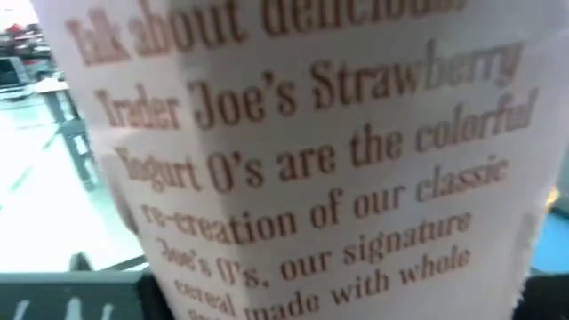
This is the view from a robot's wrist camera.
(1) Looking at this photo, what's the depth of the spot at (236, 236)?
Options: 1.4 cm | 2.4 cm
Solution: 2.4 cm
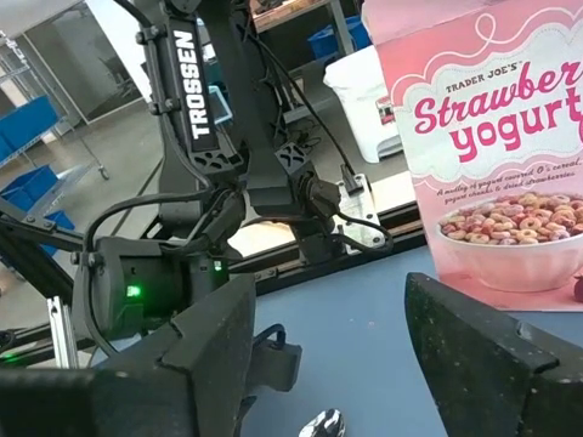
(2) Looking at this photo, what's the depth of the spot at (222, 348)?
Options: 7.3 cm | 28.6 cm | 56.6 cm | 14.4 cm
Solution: 7.3 cm
